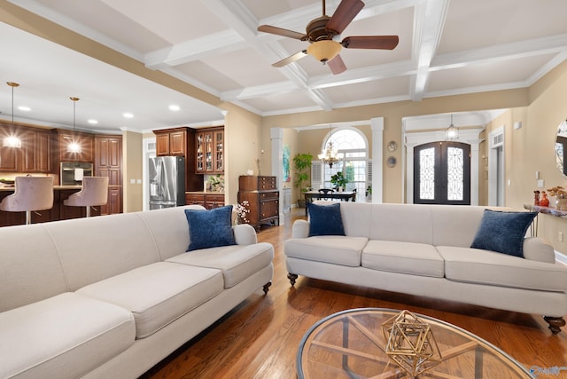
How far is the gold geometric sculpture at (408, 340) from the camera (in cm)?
113.9
